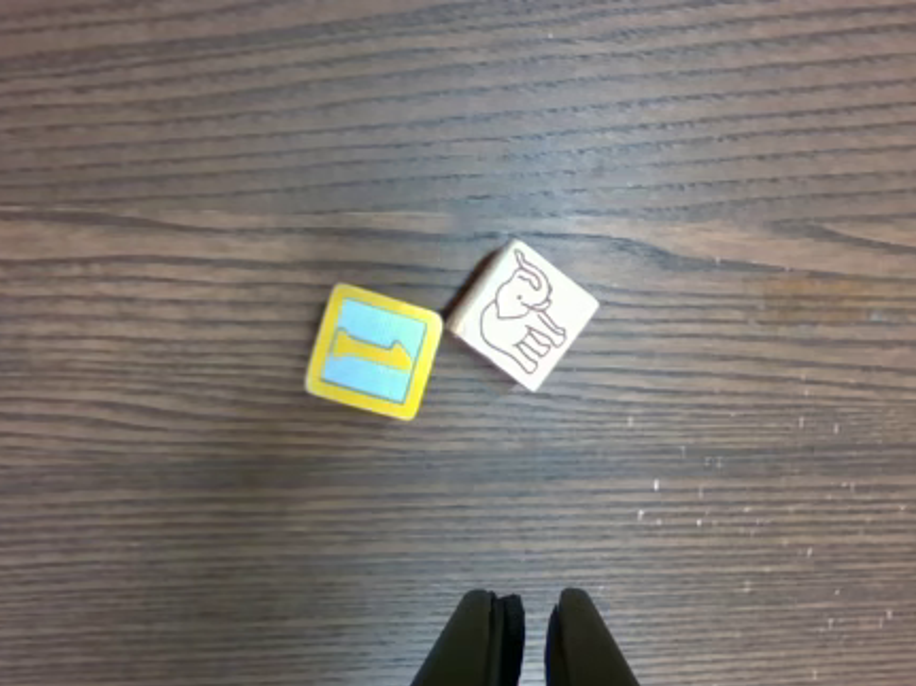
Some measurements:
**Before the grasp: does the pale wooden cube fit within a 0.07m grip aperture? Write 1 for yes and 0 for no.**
1

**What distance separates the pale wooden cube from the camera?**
Approximately 0.183m.

